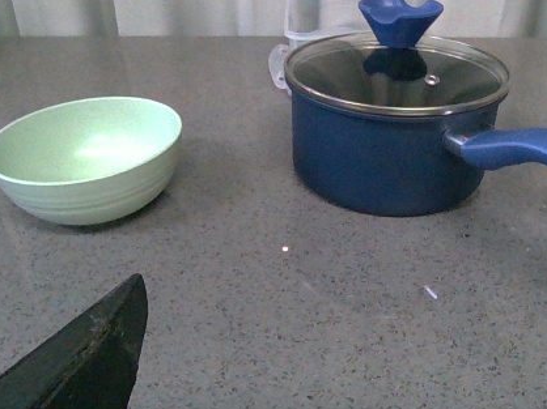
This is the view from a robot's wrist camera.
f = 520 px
How far forward until the jaws are level with the green bowl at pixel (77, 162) (inches)?

11.8

Could you work out how far sideways the hand has to go to line up with the green bowl (inches)?

7.9 to the left

